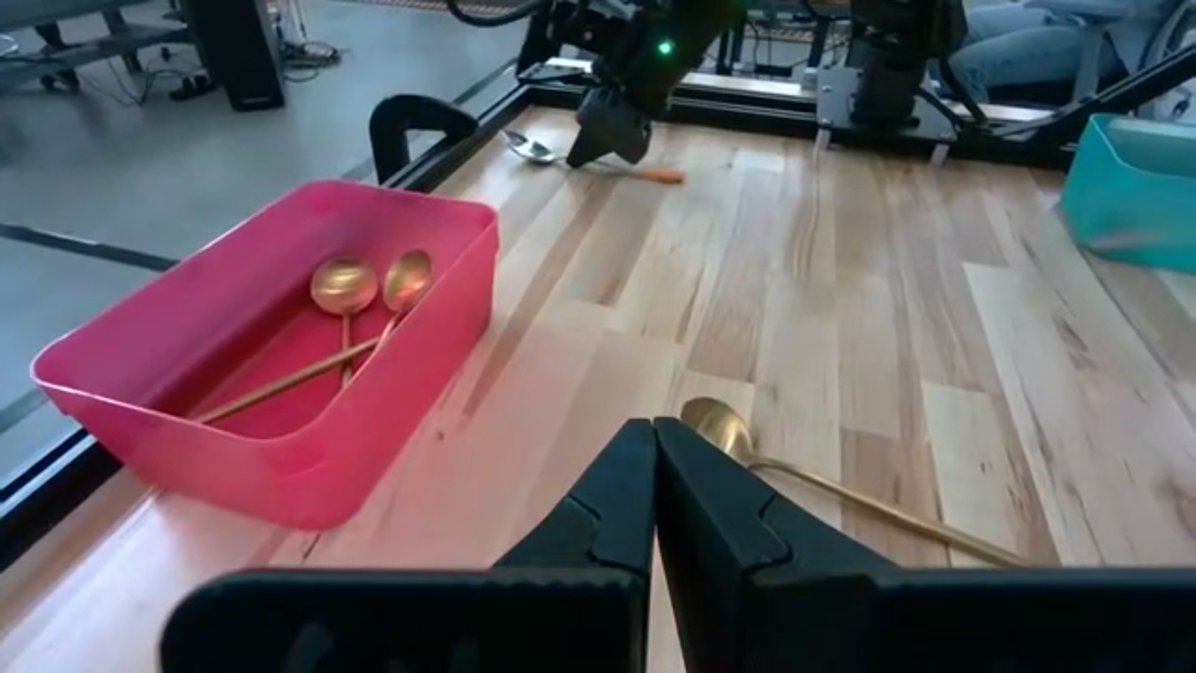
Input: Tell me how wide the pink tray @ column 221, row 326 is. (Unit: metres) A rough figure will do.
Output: 0.19 m
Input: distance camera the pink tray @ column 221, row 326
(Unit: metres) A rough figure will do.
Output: 0.32 m
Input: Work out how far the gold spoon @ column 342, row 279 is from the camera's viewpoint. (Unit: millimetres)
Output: 358 mm
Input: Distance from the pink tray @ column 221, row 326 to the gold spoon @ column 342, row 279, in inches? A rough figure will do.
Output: 3 in
